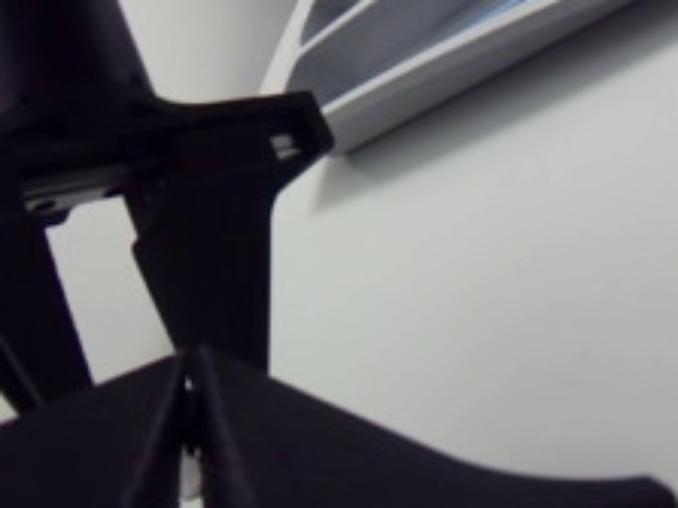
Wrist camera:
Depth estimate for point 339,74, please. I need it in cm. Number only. 54.7
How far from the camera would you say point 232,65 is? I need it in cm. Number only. 89.7
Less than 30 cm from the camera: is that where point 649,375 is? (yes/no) yes
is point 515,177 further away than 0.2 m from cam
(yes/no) yes
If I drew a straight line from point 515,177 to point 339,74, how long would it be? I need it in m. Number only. 0.245
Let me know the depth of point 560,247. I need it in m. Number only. 0.300
